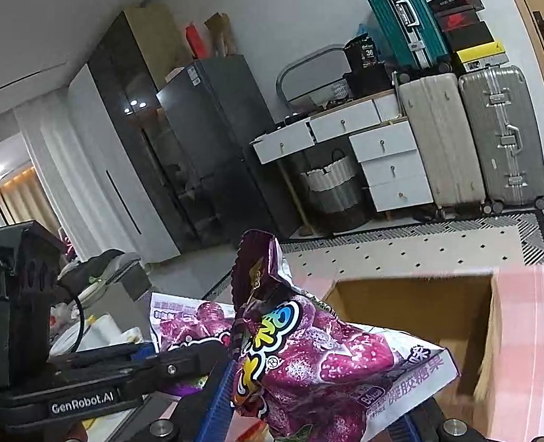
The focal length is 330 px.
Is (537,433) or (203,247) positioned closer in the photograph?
(537,433)

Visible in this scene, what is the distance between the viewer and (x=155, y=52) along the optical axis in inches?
100.49

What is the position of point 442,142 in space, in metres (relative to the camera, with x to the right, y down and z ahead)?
(1.014, -0.525, 1.763)

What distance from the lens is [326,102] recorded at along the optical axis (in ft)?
7.76

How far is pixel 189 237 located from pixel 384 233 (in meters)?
2.08

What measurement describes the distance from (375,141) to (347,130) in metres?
0.20

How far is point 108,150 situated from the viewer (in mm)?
3303

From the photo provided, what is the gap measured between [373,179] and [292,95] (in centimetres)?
102.4

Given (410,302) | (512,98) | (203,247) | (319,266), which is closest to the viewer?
(410,302)

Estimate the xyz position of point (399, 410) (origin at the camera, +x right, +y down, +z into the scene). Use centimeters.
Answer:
(3.5, 5.2, 7.4)

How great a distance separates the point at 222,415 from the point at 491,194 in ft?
6.93

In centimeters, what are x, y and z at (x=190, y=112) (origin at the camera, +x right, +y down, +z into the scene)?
(-67.3, -91.2, 253.2)

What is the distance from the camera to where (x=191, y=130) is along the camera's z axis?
2.62 metres

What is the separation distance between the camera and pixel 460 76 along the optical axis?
1.57 meters

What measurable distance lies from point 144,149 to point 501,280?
10.495 ft

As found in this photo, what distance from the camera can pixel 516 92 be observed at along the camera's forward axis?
1.33 metres

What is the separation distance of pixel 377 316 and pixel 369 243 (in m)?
1.72

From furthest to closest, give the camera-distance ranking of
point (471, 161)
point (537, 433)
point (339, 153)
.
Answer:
point (339, 153) → point (471, 161) → point (537, 433)

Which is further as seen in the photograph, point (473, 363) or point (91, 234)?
point (91, 234)

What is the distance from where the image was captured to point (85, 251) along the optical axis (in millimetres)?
3520

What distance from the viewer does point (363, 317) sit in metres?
0.44

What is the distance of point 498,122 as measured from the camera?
4.843 feet

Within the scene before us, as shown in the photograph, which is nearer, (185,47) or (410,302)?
(410,302)
